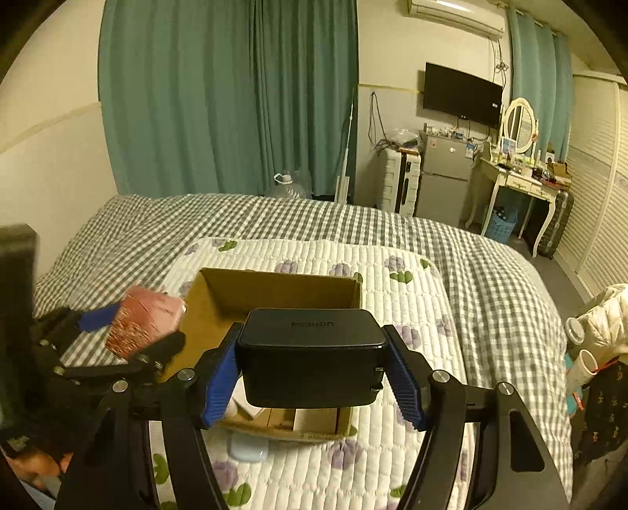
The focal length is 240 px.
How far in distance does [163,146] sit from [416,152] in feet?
5.450

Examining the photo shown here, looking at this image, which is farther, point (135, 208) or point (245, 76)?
point (245, 76)

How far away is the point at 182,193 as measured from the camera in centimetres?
128.6

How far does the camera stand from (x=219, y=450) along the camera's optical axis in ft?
0.736

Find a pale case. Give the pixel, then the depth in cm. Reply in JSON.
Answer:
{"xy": [247, 447], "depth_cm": 22.7}

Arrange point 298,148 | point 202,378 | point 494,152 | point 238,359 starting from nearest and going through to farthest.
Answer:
point 202,378, point 238,359, point 494,152, point 298,148

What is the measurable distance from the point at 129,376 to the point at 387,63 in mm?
2320

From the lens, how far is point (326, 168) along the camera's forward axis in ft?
7.191

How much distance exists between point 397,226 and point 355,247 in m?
0.145

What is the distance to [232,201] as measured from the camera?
653 mm

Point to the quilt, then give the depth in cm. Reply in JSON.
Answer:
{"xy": [397, 455], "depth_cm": 20.7}

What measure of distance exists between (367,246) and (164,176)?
122.2cm

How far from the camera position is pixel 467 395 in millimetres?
61

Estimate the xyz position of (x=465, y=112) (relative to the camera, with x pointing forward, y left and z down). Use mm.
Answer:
(1447, -1292, -1285)

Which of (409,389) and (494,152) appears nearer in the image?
(409,389)

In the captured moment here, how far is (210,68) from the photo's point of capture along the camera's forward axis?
112.4 centimetres

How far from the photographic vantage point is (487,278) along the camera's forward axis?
38.6 centimetres

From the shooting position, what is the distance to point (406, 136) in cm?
153.5

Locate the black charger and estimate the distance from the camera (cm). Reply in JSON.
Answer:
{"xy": [312, 363], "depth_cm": 9.5}

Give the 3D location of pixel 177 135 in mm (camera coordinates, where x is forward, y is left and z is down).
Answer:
(1107, 794, -751)
